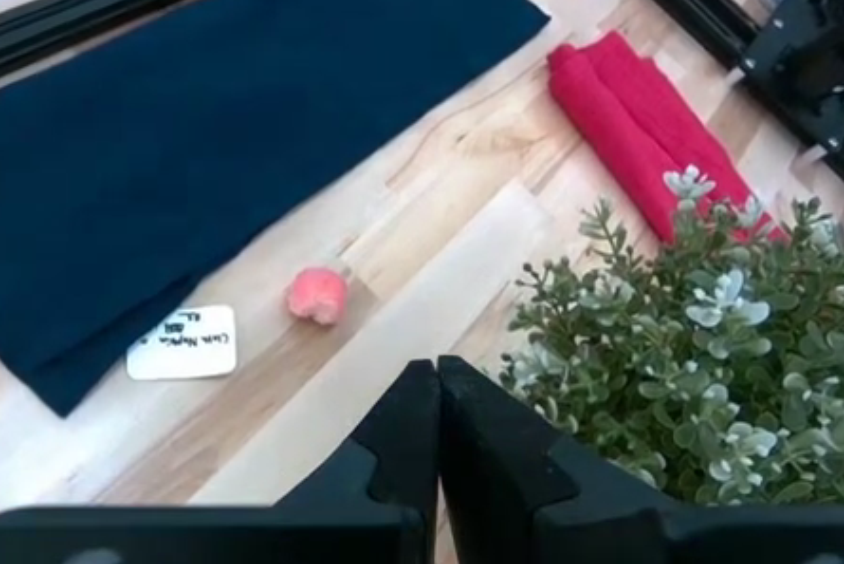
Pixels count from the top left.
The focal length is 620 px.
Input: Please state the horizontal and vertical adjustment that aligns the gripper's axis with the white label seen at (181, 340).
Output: left 0.104 meters, down 0.073 meters
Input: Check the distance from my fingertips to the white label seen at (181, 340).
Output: 0.211 meters
